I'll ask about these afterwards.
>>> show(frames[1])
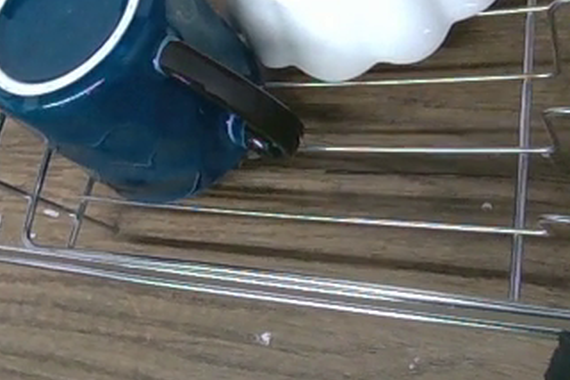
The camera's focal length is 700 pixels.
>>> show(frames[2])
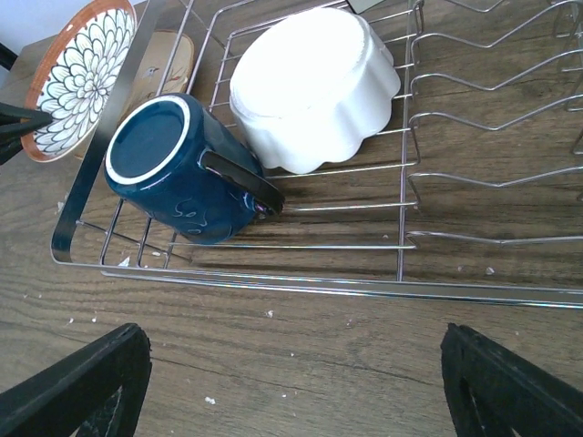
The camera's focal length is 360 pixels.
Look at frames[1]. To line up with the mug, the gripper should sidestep left.
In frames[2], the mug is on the left.
